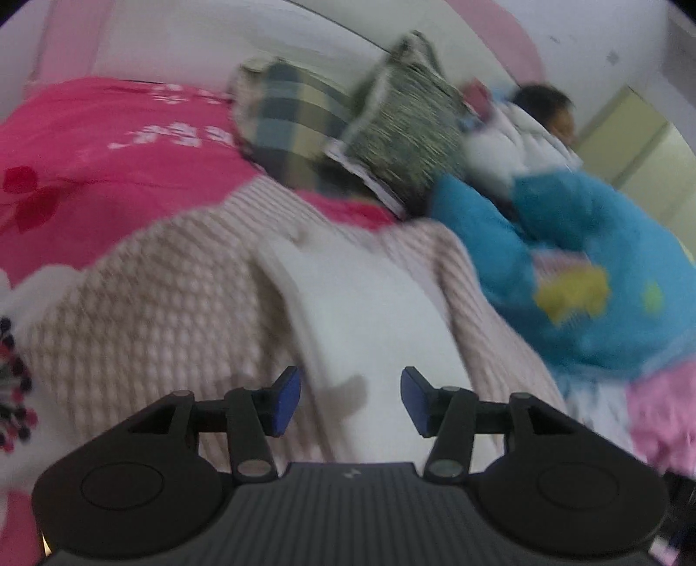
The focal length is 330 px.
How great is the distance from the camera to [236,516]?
0.153 feet

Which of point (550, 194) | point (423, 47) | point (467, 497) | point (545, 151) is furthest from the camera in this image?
point (545, 151)

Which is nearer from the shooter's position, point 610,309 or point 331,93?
point 610,309

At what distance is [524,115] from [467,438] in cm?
92.6

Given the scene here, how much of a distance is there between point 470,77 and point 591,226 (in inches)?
22.71

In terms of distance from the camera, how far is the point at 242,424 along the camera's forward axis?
3.11 inches

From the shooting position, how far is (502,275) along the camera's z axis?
409mm

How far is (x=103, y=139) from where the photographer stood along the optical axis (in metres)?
0.276

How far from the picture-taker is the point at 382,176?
0.482 metres

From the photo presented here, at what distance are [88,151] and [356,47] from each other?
55.5 cm

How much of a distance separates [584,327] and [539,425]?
40.8 cm

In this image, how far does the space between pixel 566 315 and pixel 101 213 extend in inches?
22.22

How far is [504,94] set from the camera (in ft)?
2.571

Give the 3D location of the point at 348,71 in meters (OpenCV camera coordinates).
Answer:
(-0.007, -0.490, 0.577)

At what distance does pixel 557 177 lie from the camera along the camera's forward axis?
1.522ft

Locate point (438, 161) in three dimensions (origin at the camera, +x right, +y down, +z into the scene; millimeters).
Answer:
(145, -231, 501)

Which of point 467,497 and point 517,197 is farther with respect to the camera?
point 517,197

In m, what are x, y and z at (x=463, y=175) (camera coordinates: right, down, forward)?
(0.194, -0.216, 0.518)

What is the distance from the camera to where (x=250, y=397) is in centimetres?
9.5

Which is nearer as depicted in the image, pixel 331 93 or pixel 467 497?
pixel 467 497

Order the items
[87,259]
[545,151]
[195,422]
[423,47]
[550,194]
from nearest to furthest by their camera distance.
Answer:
[195,422]
[87,259]
[550,194]
[423,47]
[545,151]

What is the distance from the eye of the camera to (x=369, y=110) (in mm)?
492

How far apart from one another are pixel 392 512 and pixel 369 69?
2.526 feet
